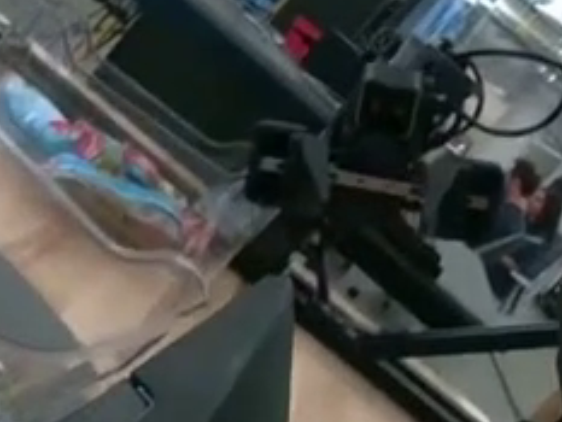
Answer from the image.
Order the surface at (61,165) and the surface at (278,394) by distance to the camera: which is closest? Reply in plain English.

The surface at (278,394) is in front.

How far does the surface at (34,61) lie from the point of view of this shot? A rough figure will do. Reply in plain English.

It's roughly 0.62 metres from the lens.

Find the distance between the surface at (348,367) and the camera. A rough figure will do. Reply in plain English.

0.57 metres or so.

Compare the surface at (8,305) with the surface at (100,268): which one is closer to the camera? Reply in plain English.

The surface at (8,305), by the look of it.

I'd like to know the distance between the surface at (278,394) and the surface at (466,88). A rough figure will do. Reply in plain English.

It comes to 0.50 metres.

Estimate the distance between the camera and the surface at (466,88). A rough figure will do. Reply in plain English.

Approximately 0.56 metres.

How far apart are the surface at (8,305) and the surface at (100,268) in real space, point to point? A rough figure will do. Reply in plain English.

0.08 metres or so.

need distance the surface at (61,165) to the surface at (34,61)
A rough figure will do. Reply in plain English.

Around 0.14 metres.

